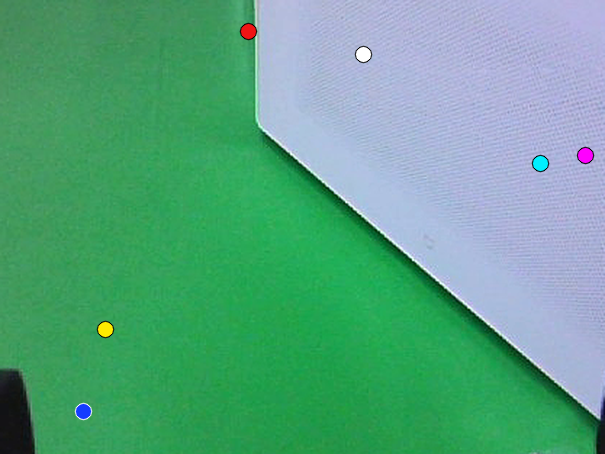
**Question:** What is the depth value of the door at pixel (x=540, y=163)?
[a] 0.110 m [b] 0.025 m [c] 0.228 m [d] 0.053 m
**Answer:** [c] 0.228 m

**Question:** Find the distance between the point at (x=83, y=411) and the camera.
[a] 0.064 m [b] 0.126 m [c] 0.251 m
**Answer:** [c] 0.251 m

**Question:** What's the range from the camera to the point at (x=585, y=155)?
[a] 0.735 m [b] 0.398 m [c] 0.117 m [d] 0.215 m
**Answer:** [d] 0.215 m

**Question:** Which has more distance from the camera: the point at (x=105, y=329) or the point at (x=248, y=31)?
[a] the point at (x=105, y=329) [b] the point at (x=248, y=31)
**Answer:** [b] the point at (x=248, y=31)

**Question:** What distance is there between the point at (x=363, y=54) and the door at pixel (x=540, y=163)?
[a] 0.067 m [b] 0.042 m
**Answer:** [a] 0.067 m

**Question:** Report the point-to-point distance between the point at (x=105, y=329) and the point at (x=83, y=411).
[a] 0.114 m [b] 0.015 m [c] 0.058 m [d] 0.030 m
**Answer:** [d] 0.030 m

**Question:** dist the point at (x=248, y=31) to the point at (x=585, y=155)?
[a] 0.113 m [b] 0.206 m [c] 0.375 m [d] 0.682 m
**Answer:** [b] 0.206 m

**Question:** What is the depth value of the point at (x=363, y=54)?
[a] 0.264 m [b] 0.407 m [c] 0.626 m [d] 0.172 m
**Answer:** [a] 0.264 m

